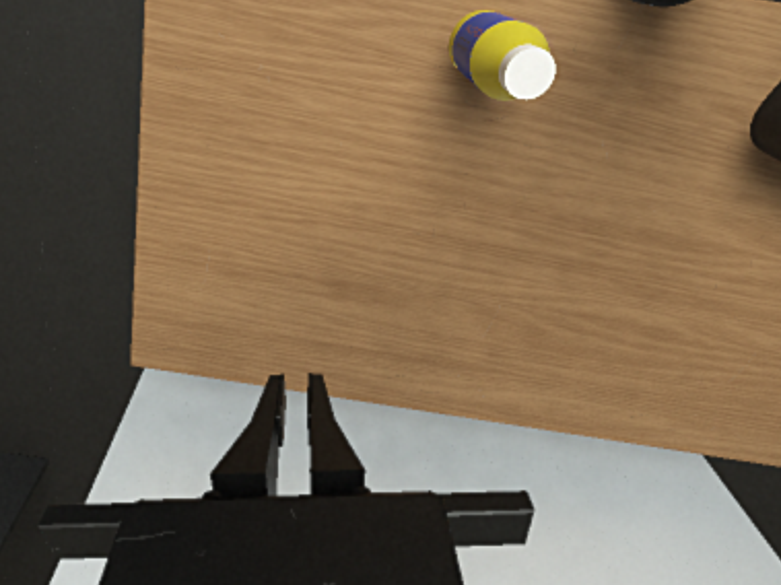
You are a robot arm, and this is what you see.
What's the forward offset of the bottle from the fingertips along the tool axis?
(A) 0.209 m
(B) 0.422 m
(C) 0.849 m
(A) 0.209 m
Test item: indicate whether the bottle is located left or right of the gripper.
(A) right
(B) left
(A) right
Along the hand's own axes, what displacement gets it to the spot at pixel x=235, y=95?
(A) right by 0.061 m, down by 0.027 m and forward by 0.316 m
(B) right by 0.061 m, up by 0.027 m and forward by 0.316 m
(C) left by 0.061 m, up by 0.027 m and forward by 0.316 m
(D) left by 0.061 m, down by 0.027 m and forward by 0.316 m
(C) left by 0.061 m, up by 0.027 m and forward by 0.316 m
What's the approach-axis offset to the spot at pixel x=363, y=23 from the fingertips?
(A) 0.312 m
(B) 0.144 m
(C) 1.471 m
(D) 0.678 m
(A) 0.312 m
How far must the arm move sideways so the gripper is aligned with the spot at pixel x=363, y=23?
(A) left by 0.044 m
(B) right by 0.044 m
(B) right by 0.044 m
